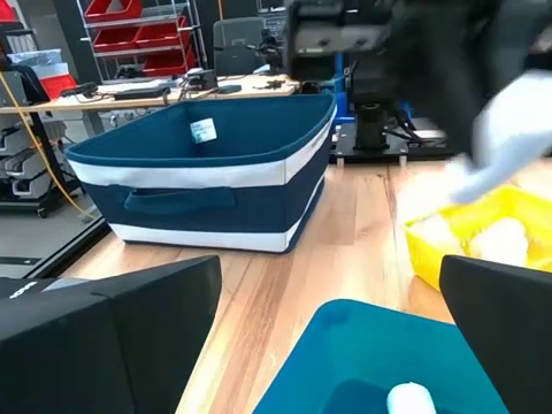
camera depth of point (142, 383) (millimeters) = 71
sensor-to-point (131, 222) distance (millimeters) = 456
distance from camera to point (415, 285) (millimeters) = 348
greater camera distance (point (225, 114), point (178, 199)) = point (225, 114)
